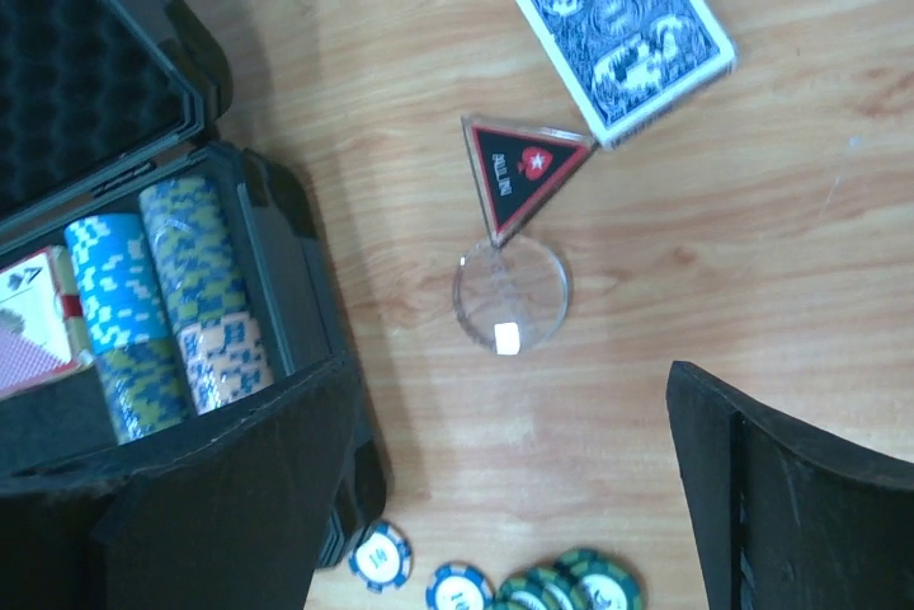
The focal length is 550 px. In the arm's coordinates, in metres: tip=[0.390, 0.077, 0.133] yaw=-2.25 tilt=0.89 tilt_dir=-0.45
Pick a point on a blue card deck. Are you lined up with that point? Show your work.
Blue card deck: pixel (634, 50)
Where the gripper would land if lowered vertically: (589, 335)
Error right in the picture: about 0.024 m
Error up in the picture: about 0.123 m
Picture right, in the arm's axes = (cos(yaw), sin(yaw)) = (cos(-2.25), sin(-2.25)) = (-0.628, -0.778)
Picture up, in the arm's axes = (-sin(yaw), cos(yaw)) = (0.778, -0.628)
Move = error right * picture right + error up * picture up = 0.024 * (-0.628, -0.778) + 0.123 * (0.778, -0.628) = (0.081, -0.096) m
Target = tip + move = (0.390, 0.077) + (0.081, -0.096) = (0.471, -0.019) m
Length of the move = sqrt(0.081^2 + (-0.096)^2) = 0.126 m
Lined up (within 0.02 m)? 0.126 >= 0.02, so no
